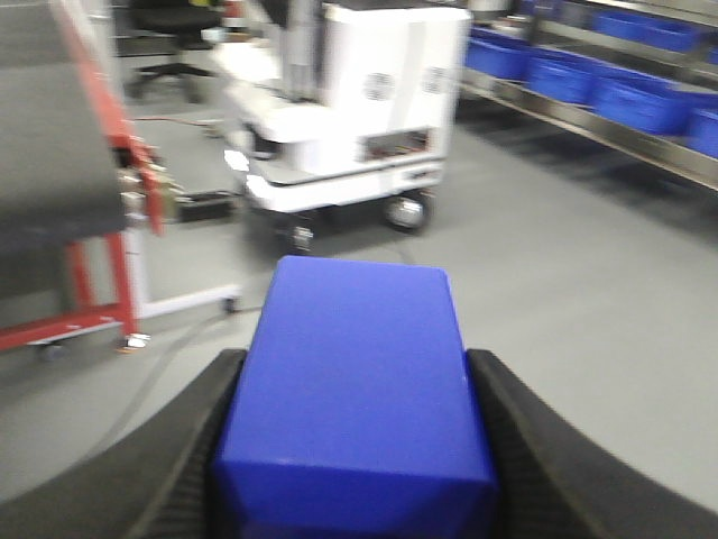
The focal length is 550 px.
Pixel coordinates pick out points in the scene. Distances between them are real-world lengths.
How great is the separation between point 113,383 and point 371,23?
1.23m

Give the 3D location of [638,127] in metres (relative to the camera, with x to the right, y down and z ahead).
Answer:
(1.176, -0.522, 2.359)

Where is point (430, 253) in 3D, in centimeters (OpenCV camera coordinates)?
(27.1, 0.7, 211.2)

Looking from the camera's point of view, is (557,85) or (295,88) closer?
(295,88)

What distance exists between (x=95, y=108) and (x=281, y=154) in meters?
0.98

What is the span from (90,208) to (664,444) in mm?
1406

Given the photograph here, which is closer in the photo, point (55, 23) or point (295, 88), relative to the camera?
point (55, 23)

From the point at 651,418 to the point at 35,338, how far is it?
5.302 ft

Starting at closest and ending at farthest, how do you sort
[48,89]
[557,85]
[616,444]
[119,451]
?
[119,451], [48,89], [616,444], [557,85]

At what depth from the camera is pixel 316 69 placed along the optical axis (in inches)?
70.55

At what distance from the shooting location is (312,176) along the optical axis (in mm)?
1822

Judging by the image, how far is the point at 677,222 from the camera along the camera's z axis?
2.46m

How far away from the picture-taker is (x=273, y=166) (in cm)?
186.0

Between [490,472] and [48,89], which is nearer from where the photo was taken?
[490,472]

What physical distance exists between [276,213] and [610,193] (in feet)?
5.51

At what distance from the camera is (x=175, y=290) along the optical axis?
1810mm

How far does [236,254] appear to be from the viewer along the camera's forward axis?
2.02m

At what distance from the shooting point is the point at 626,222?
7.985 feet

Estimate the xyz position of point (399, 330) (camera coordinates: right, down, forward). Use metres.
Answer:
(0.009, 0.018, 0.125)

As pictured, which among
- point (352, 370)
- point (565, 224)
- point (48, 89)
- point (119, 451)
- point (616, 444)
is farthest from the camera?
point (565, 224)

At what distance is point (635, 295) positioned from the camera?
196.1 centimetres

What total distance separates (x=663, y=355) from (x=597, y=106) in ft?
4.25

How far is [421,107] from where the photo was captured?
1.89 m
